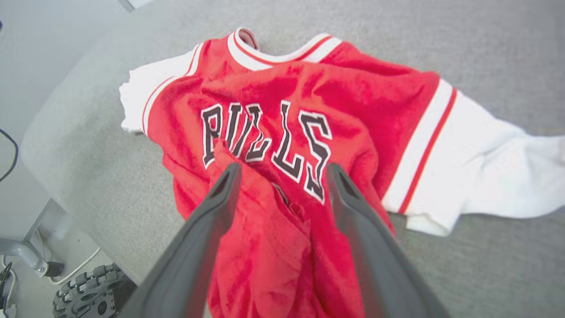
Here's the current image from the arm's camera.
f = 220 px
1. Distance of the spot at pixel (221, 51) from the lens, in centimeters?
23.8 centimeters.
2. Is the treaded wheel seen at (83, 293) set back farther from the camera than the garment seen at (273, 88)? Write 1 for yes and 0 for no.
1
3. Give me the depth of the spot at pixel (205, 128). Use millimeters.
204 millimeters.
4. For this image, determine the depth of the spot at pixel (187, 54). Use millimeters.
299 millimeters.
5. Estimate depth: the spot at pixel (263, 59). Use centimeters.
18.8 centimeters.
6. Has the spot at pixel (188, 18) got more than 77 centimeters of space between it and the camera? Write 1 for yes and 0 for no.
0
